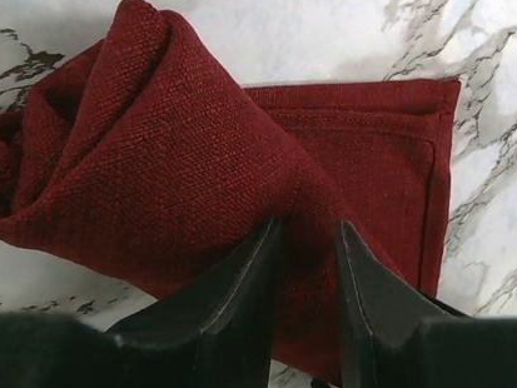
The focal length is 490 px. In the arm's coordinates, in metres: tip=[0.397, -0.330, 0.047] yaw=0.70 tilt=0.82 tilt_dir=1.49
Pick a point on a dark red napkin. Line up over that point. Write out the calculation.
Dark red napkin: pixel (138, 164)
Spot straight below the gripper: (303, 230)
Offset right in the image ≈ -0.047 m
Offset up in the image ≈ 0.030 m
Image right, in the arm's axes = (cos(yaw), sin(yaw)) = (cos(0.70), sin(0.70)) = (0.765, 0.644)
Image up, in the arm's axes = (-sin(yaw), cos(yaw)) = (-0.644, 0.765)
Move = offset right · image right + offset up · image up = -0.047 · (0.765, 0.644) + 0.030 · (-0.644, 0.765) = (-0.055, -0.007) m
Target = tip + move = (0.397, -0.330) + (-0.055, -0.007) = (0.342, -0.337) m
Length of the move = √((-0.055)² + (-0.007)²) = 0.055 m
Lined up before the move (within 0.02 m)? 0.055 ≥ 0.02, so no
